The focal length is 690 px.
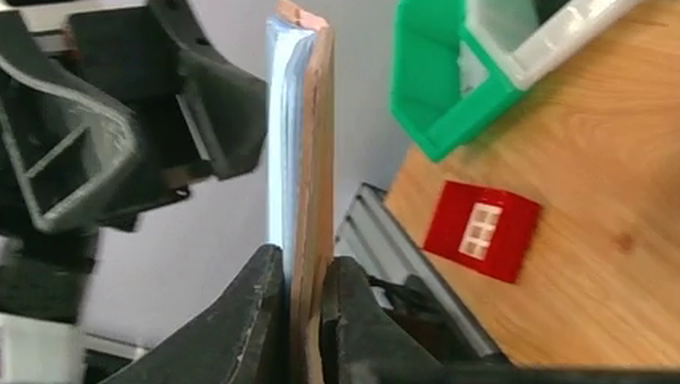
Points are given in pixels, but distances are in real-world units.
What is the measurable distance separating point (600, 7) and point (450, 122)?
16.7 centimetres

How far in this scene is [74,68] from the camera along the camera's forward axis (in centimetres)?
31.1

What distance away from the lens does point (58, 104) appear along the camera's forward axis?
0.919 ft

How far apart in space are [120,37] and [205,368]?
0.892 feet

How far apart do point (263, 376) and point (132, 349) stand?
0.789 m

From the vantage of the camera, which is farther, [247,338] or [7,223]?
[7,223]

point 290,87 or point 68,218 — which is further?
point 68,218

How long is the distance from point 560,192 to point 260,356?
0.441m

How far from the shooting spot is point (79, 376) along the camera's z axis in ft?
1.728

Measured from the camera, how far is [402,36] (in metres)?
0.678

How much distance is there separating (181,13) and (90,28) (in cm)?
4.4

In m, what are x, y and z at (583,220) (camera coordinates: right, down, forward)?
(0.166, 0.019, 0.469)

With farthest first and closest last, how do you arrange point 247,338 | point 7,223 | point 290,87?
point 7,223 > point 290,87 > point 247,338

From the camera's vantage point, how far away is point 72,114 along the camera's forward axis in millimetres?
272

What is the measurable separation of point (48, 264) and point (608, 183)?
14.13 inches

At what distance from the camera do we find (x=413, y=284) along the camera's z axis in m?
0.640

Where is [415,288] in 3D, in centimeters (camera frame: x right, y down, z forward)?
(6.8, 8.8, 62.8)

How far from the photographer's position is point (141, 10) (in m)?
0.336

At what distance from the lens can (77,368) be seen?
51.8 centimetres

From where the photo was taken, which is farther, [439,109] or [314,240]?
[439,109]

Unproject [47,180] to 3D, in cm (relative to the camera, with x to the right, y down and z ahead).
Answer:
(-12.0, -0.5, 28.1)

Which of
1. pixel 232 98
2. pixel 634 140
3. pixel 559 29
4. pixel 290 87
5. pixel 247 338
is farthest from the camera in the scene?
pixel 559 29

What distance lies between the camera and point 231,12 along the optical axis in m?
0.716
